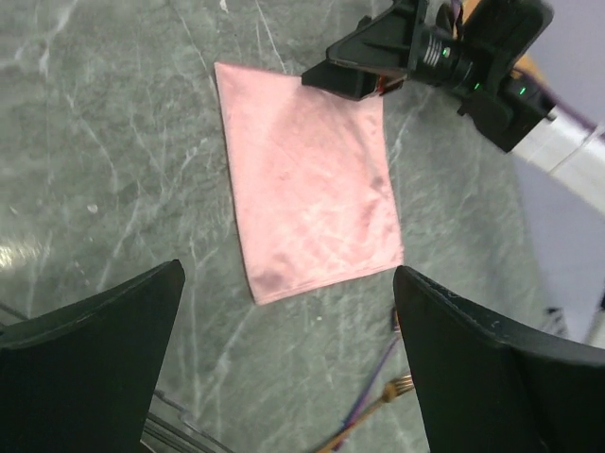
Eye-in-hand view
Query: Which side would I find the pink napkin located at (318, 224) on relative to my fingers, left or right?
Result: right
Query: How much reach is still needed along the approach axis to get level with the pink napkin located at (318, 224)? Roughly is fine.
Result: 8 in
